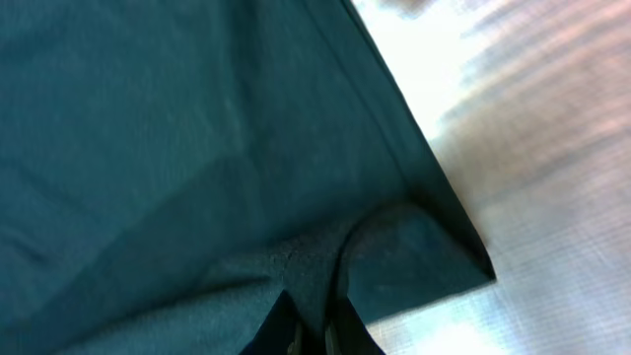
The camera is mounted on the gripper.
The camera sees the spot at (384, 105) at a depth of 16cm.
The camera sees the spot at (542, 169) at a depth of 14cm.
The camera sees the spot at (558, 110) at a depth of 14cm.
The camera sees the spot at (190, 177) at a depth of 21cm.
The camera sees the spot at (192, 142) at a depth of 21cm.
